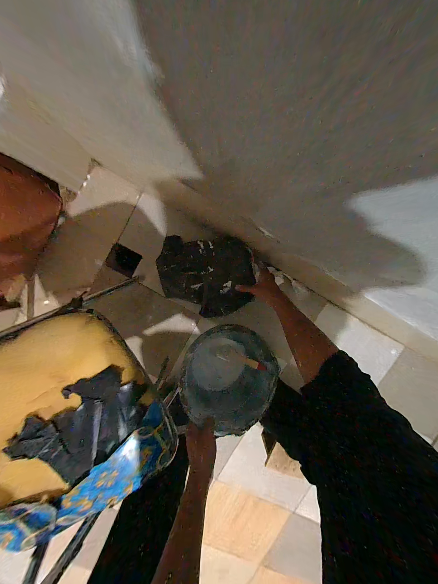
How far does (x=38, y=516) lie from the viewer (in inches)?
14.64

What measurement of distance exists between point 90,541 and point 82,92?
1.382m

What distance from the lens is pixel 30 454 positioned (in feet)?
1.176

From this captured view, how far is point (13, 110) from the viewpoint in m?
0.429

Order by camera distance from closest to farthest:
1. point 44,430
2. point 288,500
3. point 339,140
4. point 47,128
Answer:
1. point 44,430
2. point 339,140
3. point 47,128
4. point 288,500

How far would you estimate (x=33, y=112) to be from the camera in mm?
466

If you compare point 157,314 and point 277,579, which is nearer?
point 157,314

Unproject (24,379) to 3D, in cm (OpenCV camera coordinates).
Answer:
(-44.6, 20.0, 45.9)

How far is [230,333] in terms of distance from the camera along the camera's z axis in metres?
0.621

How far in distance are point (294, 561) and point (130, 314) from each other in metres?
1.499

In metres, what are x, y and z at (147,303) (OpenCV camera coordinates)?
(-0.280, 0.046, 0.787)

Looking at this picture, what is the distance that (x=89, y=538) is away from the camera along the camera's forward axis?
0.676 m

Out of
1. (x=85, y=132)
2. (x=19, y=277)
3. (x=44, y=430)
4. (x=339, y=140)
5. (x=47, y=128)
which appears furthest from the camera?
(x=19, y=277)

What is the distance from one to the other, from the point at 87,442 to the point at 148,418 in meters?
0.116

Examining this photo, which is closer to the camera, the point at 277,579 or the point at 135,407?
the point at 135,407

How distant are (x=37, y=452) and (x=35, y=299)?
0.570 meters

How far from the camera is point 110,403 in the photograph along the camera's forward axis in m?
0.385

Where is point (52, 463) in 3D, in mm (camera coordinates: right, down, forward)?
(-305, 313, 366)

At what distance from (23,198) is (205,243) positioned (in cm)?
52.9

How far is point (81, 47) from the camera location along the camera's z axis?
0.486m

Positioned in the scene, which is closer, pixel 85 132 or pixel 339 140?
pixel 339 140

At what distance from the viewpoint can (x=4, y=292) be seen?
0.652 metres

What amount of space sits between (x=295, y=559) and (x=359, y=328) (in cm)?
124.9
